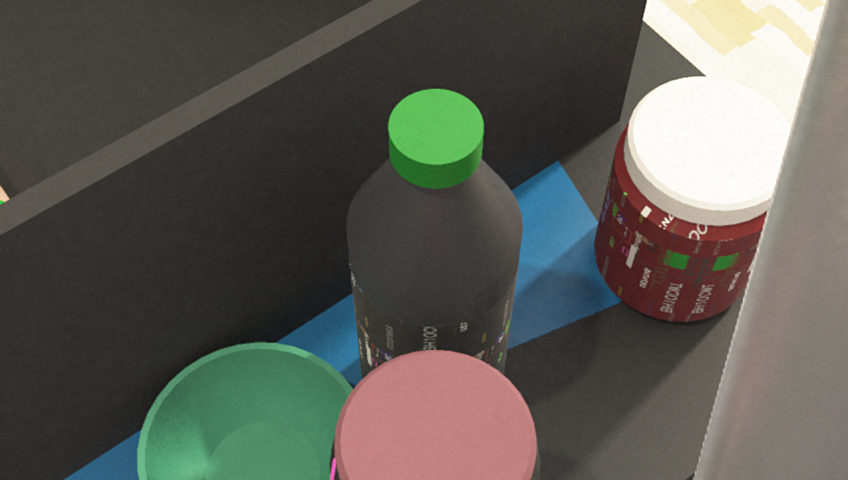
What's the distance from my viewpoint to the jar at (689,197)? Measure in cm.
Around 45.4 centimetres.
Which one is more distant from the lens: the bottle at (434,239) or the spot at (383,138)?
The spot at (383,138) is further away.
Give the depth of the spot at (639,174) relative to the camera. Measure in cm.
Approximately 46.6 centimetres.
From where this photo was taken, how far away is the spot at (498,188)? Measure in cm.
It's roughly 39.1 centimetres from the lens.
